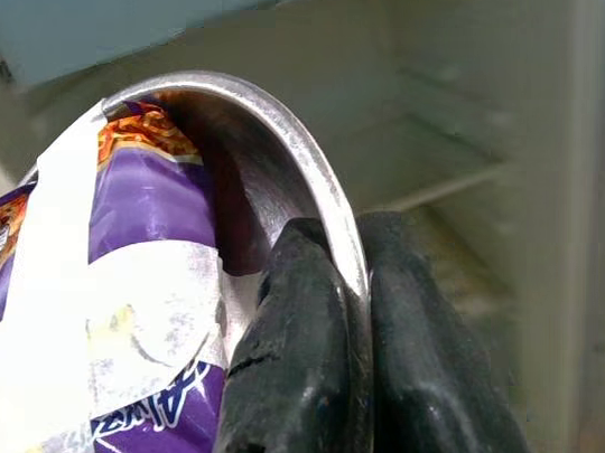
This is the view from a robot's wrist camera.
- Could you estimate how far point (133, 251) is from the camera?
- It's 10.9 cm away.
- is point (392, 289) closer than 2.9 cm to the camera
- nope
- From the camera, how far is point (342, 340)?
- Its depth is about 6.1 cm.
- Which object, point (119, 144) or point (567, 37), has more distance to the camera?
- Looks like point (567, 37).
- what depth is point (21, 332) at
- I'd estimate 11.1 cm.
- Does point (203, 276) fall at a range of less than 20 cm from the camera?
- yep
